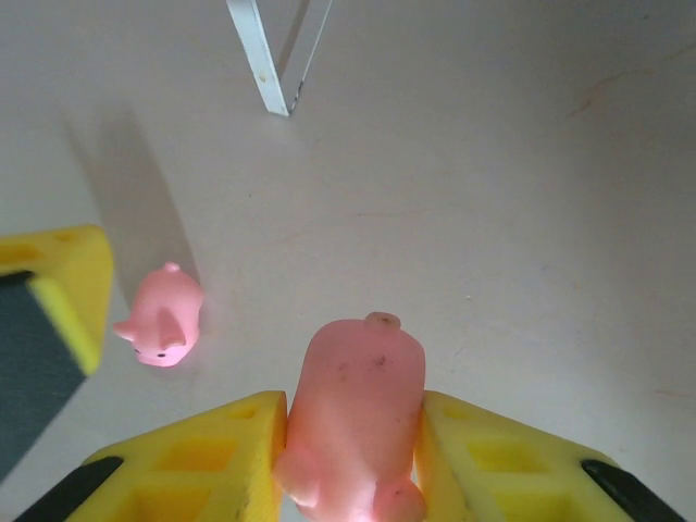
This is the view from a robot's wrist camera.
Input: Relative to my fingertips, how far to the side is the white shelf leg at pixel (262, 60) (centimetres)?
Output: 3.8 cm left.
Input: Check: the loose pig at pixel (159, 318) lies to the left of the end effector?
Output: Yes.
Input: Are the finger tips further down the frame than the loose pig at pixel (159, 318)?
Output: Yes.
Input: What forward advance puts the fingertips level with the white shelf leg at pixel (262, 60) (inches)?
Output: About 5.0 in.
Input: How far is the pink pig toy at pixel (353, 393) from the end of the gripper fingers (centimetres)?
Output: About 1.3 cm.
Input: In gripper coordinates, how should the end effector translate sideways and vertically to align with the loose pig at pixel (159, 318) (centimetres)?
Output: 8.5 cm left, 3.5 cm down.
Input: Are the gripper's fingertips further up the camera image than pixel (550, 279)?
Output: No.
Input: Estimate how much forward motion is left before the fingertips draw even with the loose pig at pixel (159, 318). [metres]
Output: About 0.088 m.
